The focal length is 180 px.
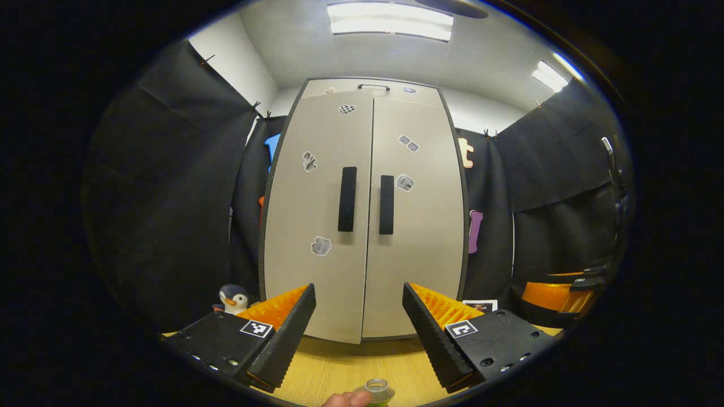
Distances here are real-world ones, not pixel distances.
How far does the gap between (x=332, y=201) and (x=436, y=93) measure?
1.910 feet

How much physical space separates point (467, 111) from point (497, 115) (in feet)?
1.925

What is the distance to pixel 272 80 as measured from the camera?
62.24 inches

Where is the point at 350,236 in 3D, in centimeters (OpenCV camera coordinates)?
(-2.3, 7.3, 38.7)

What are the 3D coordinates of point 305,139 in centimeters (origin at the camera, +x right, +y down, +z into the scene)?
(-15.0, -20.2, 43.8)

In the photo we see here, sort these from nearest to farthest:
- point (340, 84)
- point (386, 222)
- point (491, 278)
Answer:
point (386, 222) → point (340, 84) → point (491, 278)

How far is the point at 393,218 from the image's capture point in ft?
1.266

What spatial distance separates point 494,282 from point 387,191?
1108 mm

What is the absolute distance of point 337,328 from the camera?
0.342m

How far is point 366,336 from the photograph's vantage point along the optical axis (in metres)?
0.346

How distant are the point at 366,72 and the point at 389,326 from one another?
8.057 feet

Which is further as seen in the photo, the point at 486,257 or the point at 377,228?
the point at 486,257

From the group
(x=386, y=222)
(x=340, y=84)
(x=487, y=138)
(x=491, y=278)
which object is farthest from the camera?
(x=487, y=138)

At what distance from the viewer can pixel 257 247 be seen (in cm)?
92.5

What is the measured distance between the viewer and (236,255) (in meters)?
0.843

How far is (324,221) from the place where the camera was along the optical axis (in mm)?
395

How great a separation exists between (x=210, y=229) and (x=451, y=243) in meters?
1.025

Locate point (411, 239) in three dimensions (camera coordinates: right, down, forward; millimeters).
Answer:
(112, 86, 390)

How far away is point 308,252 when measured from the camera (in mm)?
382

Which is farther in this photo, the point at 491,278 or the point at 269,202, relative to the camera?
the point at 491,278

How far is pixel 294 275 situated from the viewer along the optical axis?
14.63 inches

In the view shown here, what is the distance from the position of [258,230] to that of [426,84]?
1.198 meters

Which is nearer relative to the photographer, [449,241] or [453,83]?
[449,241]
